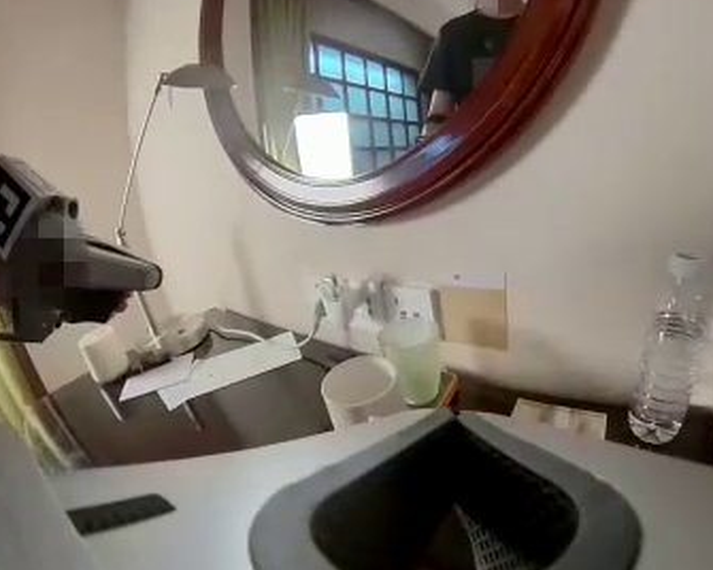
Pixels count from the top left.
I need the actual distance from the surface at column 601, row 69 to the surface at column 371, row 230, not the on-screen one. Report lengths in inches. Digits only.
15.0
Give me the range from the camera to the surface at column 371, row 230. Report lengths in inches. Digits only.
19.6
Length of the straight line joining the surface at column 396, row 388 and the surface at column 548, row 275, in inches? Digits only.
8.7
the depth at the surface at column 396, row 388, in inches? Digits only.
13.5
Looking at this photo, would you say the surface at column 350, row 247 is nearer to the camera than the surface at column 548, row 275?
no
How distant is the surface at column 496, row 162 from the surface at column 350, row 247, in inches? Digits only.
11.1
Does the surface at column 496, row 162 or the surface at column 601, row 69 sit farther from the camera?
surface at column 496, row 162
What's the camera's distance to the surface at column 203, row 209, in inches? Digits only.
34.3
